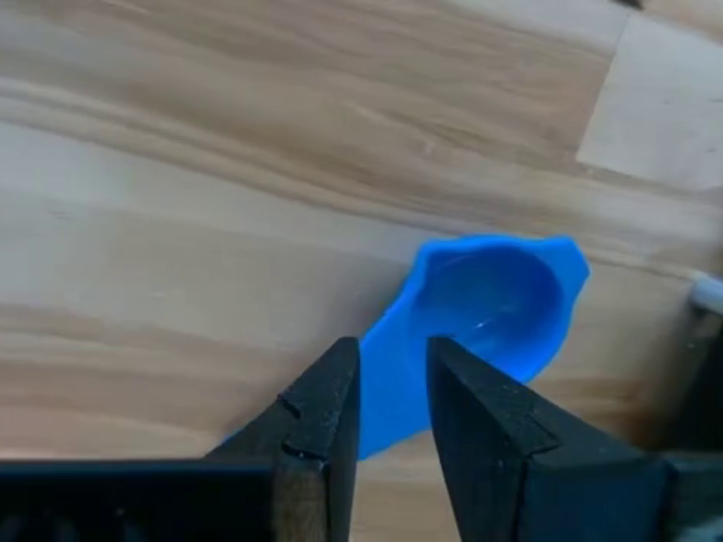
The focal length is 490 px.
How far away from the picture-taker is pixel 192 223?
5.73 inches

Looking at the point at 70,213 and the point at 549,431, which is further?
the point at 70,213

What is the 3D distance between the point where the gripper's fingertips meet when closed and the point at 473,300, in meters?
0.051

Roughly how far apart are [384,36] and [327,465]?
121 mm

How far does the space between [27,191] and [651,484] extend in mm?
156

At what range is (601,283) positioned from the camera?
181mm

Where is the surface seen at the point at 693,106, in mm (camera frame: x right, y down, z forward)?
(110, -55, 163)

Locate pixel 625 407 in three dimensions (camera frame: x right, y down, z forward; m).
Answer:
(0.110, 0.057, 0.204)

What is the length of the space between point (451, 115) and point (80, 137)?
107mm

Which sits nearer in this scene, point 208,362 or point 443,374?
point 443,374

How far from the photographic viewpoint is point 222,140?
0.139 m

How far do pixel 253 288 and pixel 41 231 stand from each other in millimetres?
63

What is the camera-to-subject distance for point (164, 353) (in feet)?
0.519

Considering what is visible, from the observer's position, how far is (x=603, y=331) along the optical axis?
18.9 cm

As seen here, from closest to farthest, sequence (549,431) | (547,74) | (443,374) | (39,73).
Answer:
(549,431), (443,374), (39,73), (547,74)

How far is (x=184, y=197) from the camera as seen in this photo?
14.2 cm

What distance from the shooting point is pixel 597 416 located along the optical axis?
203 mm

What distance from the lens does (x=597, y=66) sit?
0.152m

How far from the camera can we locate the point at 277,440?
0.200 feet

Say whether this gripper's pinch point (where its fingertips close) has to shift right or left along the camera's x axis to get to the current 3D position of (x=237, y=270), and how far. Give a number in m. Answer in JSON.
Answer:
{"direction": "left", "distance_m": 0.047}

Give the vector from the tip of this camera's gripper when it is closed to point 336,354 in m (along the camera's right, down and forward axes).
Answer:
(-0.013, -0.003, -0.017)

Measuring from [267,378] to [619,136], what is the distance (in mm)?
144

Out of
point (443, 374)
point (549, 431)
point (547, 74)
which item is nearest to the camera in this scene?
point (549, 431)

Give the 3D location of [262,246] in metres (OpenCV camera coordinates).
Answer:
(-0.031, -0.008, 0.152)

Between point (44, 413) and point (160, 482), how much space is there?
0.157 m

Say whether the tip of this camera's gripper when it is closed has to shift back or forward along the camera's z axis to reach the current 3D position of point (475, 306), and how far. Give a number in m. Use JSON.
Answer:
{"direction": "forward", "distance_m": 0.044}

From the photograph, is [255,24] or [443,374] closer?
[443,374]
